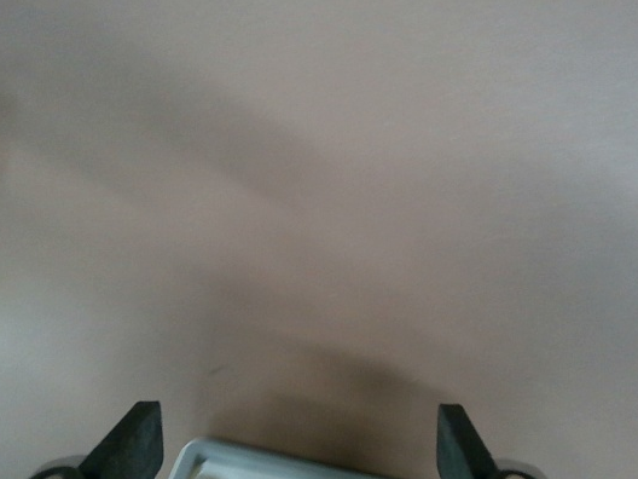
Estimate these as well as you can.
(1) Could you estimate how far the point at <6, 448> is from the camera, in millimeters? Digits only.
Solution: 453
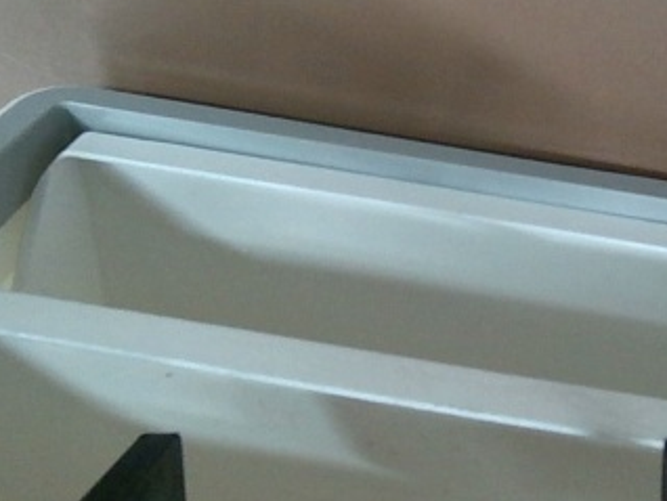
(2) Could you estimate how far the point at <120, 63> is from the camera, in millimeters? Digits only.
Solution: 252
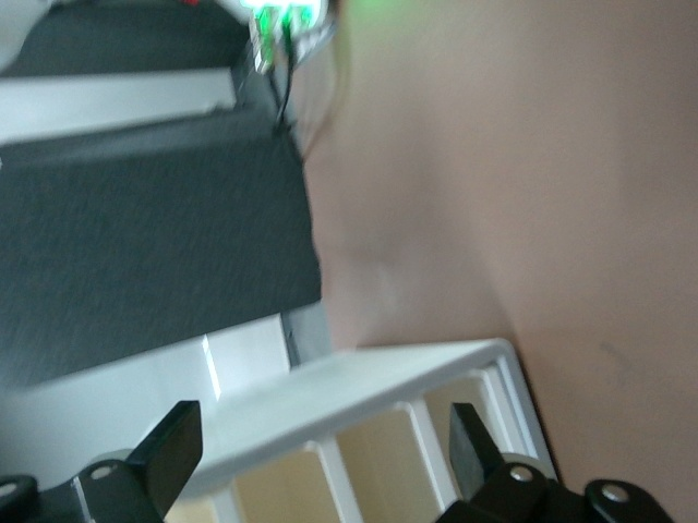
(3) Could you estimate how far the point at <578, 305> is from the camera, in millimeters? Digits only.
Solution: 259
